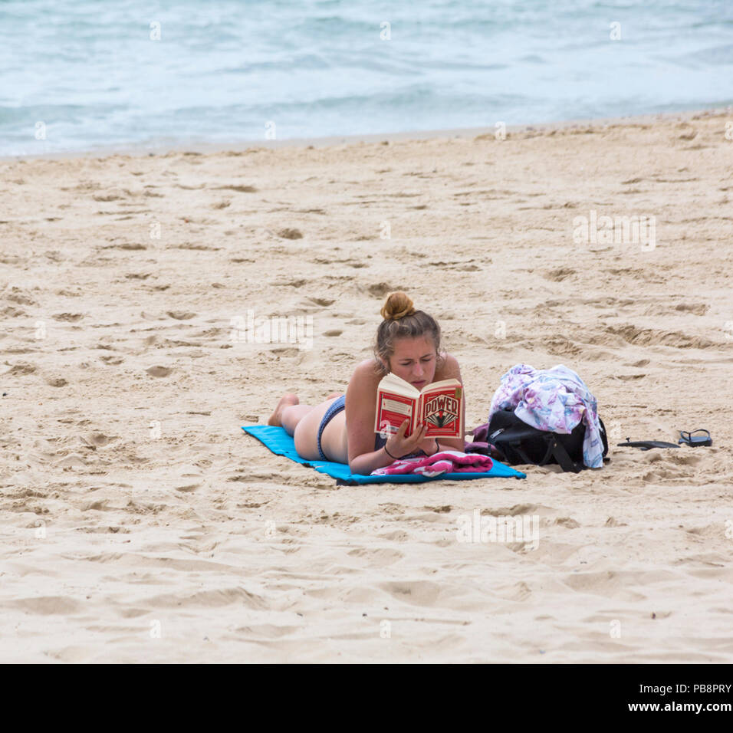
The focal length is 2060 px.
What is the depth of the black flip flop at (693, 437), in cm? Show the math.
Edge pixels: (678, 439), (711, 438)
Real size ≈ 14.4 cm
Size in pixels = √((711 - 678)² + (439 - 438)²) = 33 px
Distance = focal length · real size / size in pixels = 2060 · 14.4 / 33 = 898.9 cm
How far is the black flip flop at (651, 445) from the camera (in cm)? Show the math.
Edge pixels: (617, 444), (679, 446)
Real size ≈ 26.8 cm
Size in pixels = √((679 - 617)² + (446 - 444)²) = 62 px
Distance = focal length · real size / size in pixels = 2060 · 26.8 / 62 = 890.5 cm
